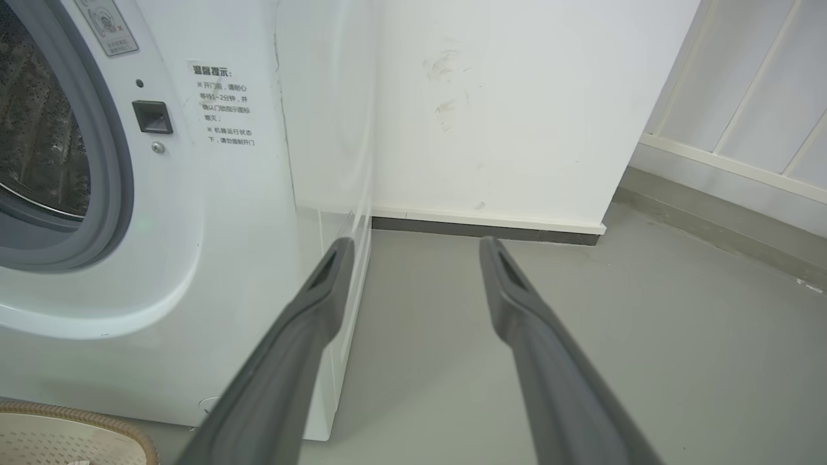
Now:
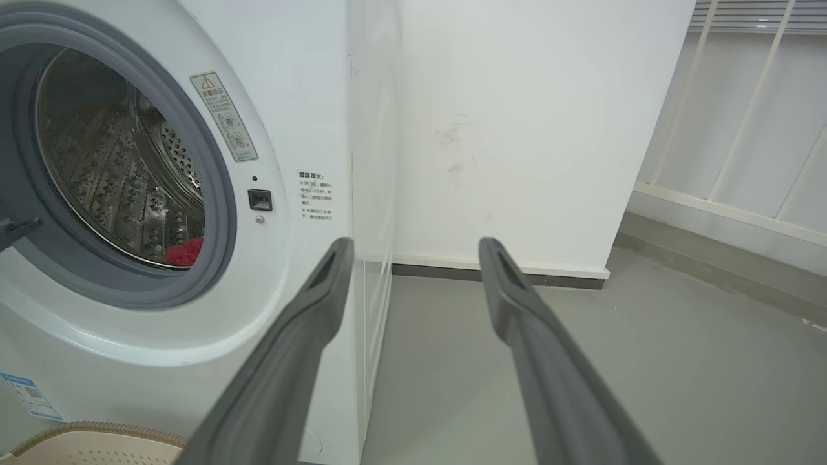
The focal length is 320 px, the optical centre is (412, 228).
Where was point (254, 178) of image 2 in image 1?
[139, 83]
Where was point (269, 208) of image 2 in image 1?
[167, 130]
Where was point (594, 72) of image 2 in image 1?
out of view
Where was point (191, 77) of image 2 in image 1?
out of view
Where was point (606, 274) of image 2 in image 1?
[601, 229]
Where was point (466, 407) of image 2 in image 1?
[449, 372]
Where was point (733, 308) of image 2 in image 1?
[729, 267]
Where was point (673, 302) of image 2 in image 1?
[668, 260]
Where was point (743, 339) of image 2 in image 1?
[739, 299]
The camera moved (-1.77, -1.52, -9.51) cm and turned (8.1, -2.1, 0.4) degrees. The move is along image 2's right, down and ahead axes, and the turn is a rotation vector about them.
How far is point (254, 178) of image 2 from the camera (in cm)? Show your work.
In image 1: (139, 83)
Lens distortion: too large to triangulate
Depth ≈ 31.9 cm
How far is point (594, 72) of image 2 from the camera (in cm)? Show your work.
In image 1: out of view, so can't triangulate
Depth ≈ 78.8 cm
